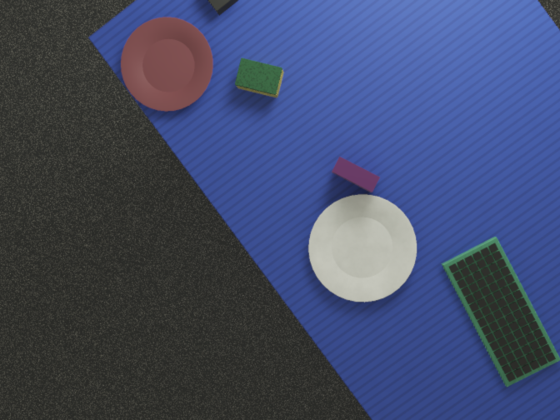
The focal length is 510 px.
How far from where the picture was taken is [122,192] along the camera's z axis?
2.043m

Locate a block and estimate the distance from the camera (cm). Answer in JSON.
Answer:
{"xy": [355, 174], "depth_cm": 104.9}

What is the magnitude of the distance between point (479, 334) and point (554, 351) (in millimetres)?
163

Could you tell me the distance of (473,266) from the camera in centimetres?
106.9

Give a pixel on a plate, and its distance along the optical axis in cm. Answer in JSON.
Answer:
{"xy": [362, 247], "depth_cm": 110.4}

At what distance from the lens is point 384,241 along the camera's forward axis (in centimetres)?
109.9

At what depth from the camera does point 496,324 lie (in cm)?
106.8

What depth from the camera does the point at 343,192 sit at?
43.63 inches

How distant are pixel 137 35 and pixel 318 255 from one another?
62.2cm

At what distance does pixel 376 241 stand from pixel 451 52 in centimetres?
44.0

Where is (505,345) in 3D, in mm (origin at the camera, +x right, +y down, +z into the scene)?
(487, 293, 1070)

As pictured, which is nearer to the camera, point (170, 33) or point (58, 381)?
point (170, 33)

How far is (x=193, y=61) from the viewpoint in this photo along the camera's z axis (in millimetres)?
1128

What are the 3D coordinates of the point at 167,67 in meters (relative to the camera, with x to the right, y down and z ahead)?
(-0.247, -0.313, 1.134)

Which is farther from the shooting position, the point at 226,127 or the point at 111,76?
the point at 111,76

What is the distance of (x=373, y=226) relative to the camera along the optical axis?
1100mm

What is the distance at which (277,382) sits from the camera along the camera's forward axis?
200.6 cm

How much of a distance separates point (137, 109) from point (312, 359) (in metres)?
1.197

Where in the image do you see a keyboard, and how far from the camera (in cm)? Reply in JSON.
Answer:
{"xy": [501, 312], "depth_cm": 106.9}
